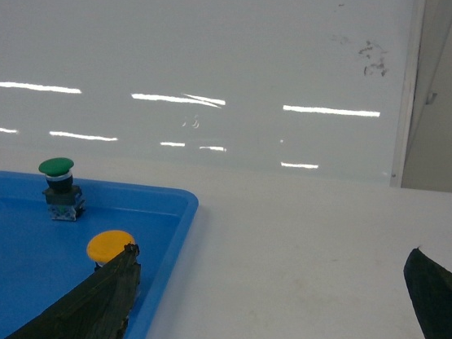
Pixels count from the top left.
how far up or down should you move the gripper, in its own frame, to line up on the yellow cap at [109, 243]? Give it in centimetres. Down by 11.6 cm
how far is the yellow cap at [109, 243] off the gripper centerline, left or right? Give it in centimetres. Left by 12.8 cm
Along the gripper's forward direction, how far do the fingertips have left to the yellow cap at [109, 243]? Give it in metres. Around 0.141 m
